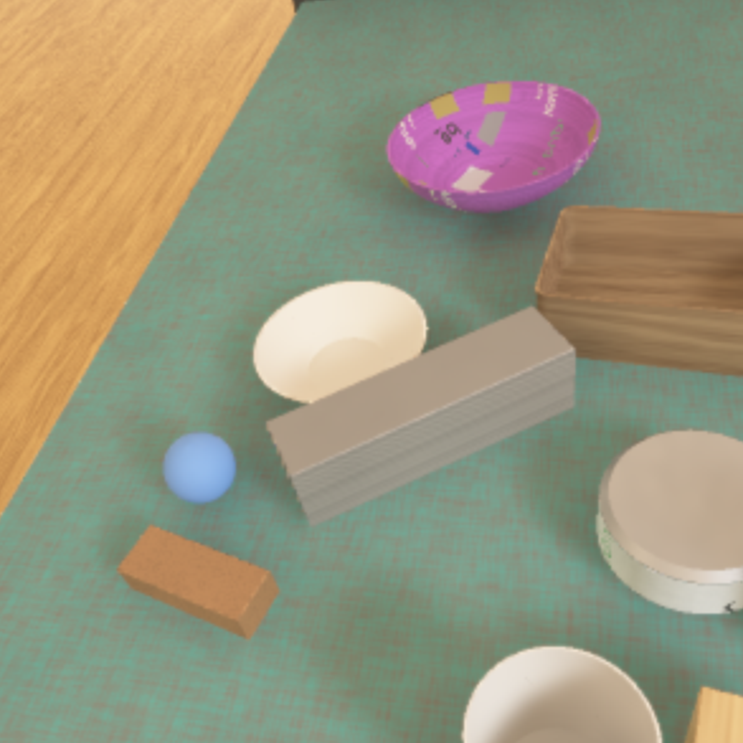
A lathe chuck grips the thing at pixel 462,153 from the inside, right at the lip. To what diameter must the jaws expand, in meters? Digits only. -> 0.15
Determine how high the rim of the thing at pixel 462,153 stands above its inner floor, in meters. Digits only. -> 0.04
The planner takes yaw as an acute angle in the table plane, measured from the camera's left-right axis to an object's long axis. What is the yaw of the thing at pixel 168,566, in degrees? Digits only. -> 27
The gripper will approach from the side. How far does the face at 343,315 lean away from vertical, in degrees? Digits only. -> 50
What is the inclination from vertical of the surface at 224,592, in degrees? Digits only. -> 90
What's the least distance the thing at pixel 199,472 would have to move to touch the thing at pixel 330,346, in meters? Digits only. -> 0.04
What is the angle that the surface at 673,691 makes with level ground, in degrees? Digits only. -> 0
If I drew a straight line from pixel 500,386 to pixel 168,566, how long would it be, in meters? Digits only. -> 0.19
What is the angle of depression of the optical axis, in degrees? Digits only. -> 44
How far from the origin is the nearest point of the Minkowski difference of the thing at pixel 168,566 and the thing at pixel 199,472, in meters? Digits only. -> 0.02
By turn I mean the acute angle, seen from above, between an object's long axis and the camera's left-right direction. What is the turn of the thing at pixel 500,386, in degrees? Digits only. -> 23
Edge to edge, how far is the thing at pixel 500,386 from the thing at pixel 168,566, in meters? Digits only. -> 0.04
